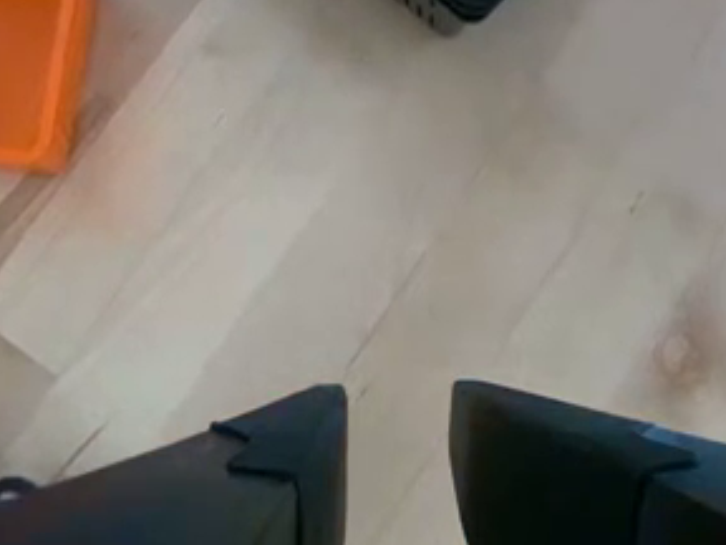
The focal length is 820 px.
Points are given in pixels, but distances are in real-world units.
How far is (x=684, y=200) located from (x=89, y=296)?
246 millimetres

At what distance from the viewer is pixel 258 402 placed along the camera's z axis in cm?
31.8

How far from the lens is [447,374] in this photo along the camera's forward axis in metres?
0.33

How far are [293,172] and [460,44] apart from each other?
9.0cm

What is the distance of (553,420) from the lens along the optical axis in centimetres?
8.0

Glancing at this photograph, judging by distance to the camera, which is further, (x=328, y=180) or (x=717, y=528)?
(x=328, y=180)

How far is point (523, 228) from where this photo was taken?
0.34 meters

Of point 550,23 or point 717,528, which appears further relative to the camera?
point 550,23

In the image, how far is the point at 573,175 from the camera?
344mm

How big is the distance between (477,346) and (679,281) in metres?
0.09

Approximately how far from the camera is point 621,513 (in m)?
0.07

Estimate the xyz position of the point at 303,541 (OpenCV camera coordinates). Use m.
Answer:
(-0.005, 0.021, 0.064)

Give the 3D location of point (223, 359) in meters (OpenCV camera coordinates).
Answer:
(-0.056, 0.034, 0.319)

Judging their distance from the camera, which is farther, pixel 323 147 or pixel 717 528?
pixel 323 147

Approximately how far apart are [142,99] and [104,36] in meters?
0.03

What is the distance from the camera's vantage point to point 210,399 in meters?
0.32

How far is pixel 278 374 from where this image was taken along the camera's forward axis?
32.0cm

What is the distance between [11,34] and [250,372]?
0.595ft

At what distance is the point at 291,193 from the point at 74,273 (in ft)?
0.30

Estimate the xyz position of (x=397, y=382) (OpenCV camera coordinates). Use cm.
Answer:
(1.3, 4.3, 32.4)

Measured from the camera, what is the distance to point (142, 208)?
1.069ft
